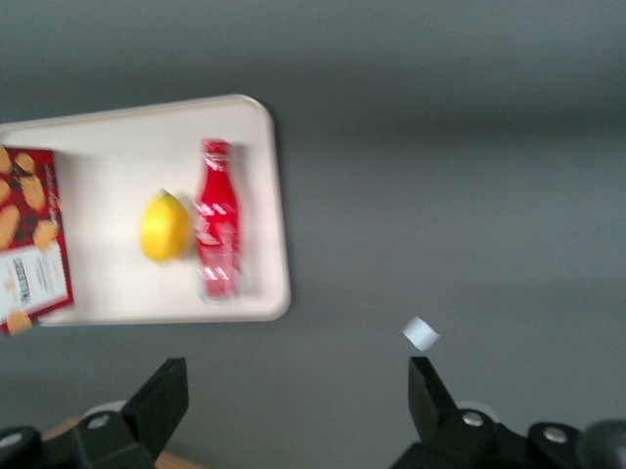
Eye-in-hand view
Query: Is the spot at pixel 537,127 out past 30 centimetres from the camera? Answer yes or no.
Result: Yes
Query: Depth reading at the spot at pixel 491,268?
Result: From the lens, the spot at pixel 491,268 is about 44.5 centimetres away.
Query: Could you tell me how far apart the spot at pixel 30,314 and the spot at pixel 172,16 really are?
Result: The vector from the spot at pixel 30,314 to the spot at pixel 172,16 has a length of 38.5 centimetres.
